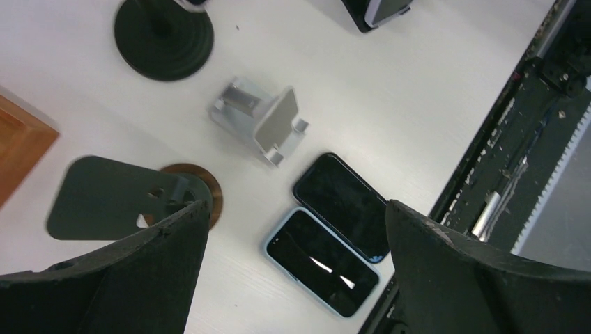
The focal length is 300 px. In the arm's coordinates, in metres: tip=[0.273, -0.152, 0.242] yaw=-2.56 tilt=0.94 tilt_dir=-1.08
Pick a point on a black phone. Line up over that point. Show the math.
Black phone: at (333, 191)
Going straight down, the gripper lands at: (275, 192)
Gap right in the picture ≈ 0.073 m
Gap up in the picture ≈ 0.000 m
Picture right, in the arm's axes = (cos(yaw), sin(yaw)) = (cos(-2.56), sin(-2.56)) = (-0.836, -0.549)
Picture up, in the arm's axes = (-sin(yaw), cos(yaw)) = (0.549, -0.836)
Move = gap right × picture right + gap up × picture up = 0.073 × (-0.836, -0.549) + 0.000 × (0.549, -0.836) = (-0.061, -0.040) m
Target = tip + move = (0.273, -0.152) + (-0.061, -0.040) = (0.212, -0.192) m
Length of the move = √((-0.061)² + (-0.040)²) = 0.073 m
Lined up to begin with (within 0.02 m)? 0.073 ≥ 0.02, so no
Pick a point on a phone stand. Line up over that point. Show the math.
Phone stand: at (267, 120)
Going straight down, the gripper lands at: (275, 192)
Gap right in the picture ≈ -0.011 m
Gap up in the picture ≈ 0.071 m
Picture right, in the arm's axes = (cos(yaw), sin(yaw)) = (cos(-2.56), sin(-2.56)) = (-0.836, -0.549)
Picture up, in the arm's axes = (-sin(yaw), cos(yaw)) = (0.549, -0.836)
Move = gap right × picture right + gap up × picture up = -0.011 × (-0.836, -0.549) + 0.071 × (0.549, -0.836) = (0.048, -0.053) m
Target = tip + move = (0.273, -0.152) + (0.048, -0.053) = (0.321, -0.205) m
Length of the move = √(0.048² + (-0.053)²) = 0.072 m
Lined up to begin with (within 0.02 m)? 0.072 ≥ 0.02, so no
